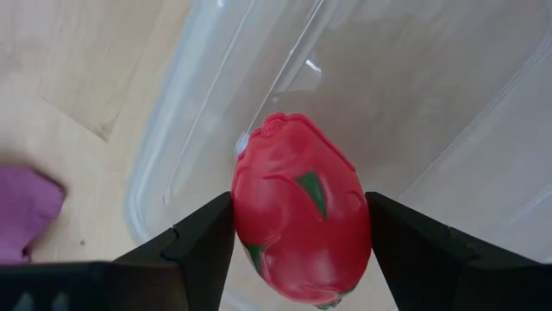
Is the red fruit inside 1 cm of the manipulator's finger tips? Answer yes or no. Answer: no
